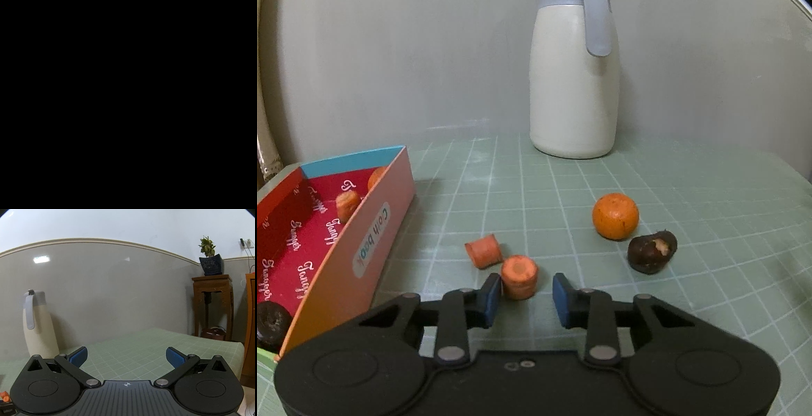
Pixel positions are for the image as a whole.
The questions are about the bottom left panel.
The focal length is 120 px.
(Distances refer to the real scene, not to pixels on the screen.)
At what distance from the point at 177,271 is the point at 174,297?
0.738ft

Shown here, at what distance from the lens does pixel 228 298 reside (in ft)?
1.979

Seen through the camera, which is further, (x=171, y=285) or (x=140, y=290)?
(x=171, y=285)

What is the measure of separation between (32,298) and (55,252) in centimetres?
31.3

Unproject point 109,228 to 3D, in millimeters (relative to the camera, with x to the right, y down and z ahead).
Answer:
(-107, -560, 574)

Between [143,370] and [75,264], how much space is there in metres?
0.542

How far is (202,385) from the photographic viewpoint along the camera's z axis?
4.7cm

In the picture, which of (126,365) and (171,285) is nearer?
(126,365)

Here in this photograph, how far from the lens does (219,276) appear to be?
61.5 centimetres

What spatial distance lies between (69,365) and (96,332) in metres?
0.515

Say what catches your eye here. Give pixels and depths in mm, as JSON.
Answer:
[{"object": "wooden stand", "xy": [197, 300], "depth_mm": 815}, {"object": "potted plant", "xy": [210, 261], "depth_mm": 673}, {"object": "tabletop", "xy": [143, 347], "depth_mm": 445}]

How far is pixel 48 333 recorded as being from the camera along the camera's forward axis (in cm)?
35.5

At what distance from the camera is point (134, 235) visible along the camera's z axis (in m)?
0.658

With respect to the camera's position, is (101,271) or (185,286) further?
(185,286)

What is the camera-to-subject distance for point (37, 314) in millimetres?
312

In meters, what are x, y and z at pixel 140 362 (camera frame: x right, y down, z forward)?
(0.041, 0.130, 0.342)

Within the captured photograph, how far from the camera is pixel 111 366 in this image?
1.099ft

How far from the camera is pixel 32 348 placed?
0.310 meters
